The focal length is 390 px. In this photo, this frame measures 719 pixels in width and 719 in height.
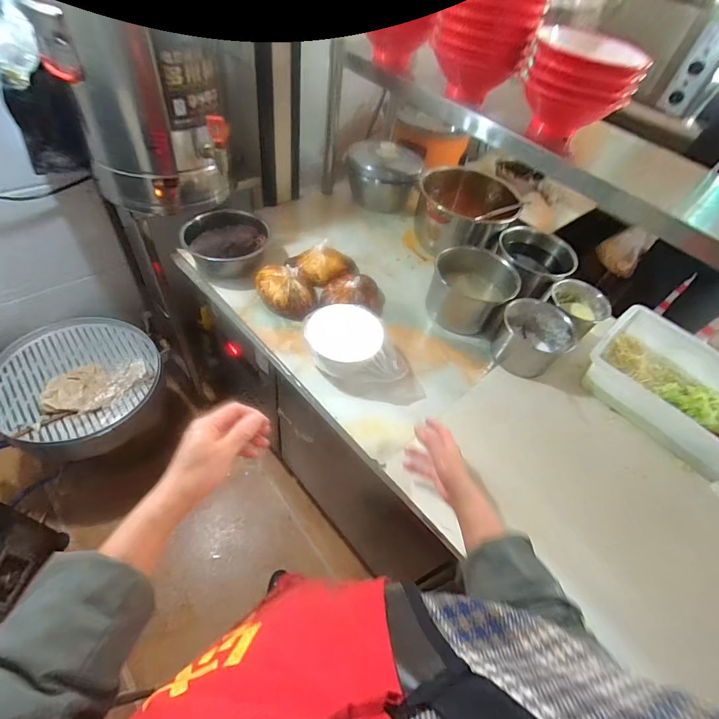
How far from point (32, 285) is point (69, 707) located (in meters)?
1.242

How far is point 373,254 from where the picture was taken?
1.147 meters

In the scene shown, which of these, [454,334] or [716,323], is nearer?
[454,334]

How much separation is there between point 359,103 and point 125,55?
3.138 ft

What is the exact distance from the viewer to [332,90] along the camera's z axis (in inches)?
41.34

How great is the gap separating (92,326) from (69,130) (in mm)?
667

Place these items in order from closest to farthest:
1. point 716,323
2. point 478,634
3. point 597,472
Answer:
1. point 478,634
2. point 597,472
3. point 716,323

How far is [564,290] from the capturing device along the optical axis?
97.0 cm

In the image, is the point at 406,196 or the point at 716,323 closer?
the point at 406,196

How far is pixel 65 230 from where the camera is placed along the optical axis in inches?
43.86

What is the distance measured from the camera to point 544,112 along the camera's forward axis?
766 millimetres

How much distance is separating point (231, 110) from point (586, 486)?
1260 millimetres

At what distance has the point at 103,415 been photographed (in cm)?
110.6

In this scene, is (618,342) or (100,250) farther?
(100,250)

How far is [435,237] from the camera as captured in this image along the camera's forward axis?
42.74 inches

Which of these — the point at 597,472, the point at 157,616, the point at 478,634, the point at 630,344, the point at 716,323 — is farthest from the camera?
the point at 716,323

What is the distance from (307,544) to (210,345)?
2.783ft

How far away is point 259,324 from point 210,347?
756mm

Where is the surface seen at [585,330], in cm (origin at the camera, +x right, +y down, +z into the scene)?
(55.0, -7.0, 93.8)

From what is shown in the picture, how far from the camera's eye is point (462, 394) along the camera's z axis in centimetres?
84.9

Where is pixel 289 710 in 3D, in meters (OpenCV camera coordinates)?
(-0.036, 0.183, 0.202)

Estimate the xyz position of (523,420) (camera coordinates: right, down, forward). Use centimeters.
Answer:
(37.6, 14.0, 88.4)

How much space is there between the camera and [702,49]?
1578mm
